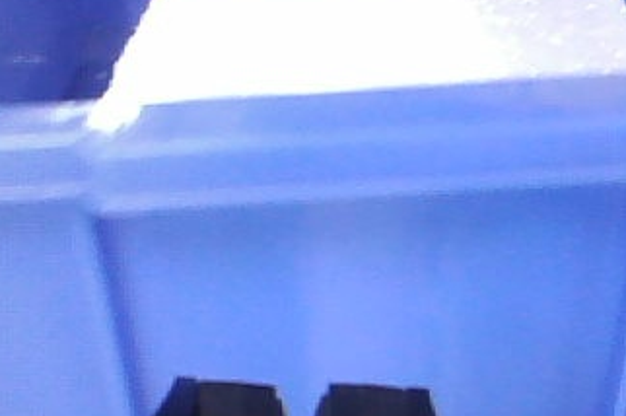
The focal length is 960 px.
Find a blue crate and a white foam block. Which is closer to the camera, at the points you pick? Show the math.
Blue crate: at (354, 284), depth: about 24.4 cm
White foam block: at (393, 30), depth: about 46.4 cm
Depths: 24.4 < 46.4
Answer: blue crate
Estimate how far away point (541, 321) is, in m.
0.256
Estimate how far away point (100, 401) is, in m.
0.267
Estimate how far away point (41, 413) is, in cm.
27.1
